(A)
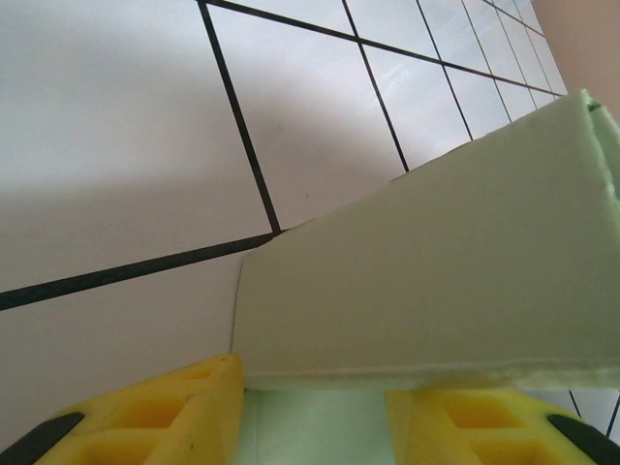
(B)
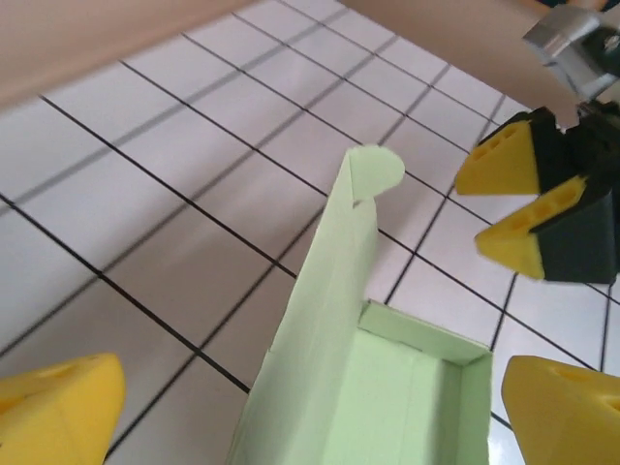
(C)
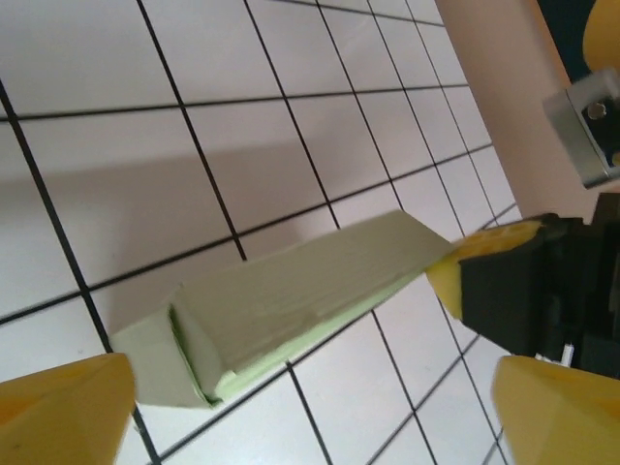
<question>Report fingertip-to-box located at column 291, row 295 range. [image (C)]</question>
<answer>approx. 2.2 in</answer>
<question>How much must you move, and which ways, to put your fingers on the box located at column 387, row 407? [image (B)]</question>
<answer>right 2.3 in, down 6.9 in and forward 5.3 in</answer>
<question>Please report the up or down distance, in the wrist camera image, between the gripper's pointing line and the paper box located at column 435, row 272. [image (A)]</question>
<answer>up 1.4 in</answer>
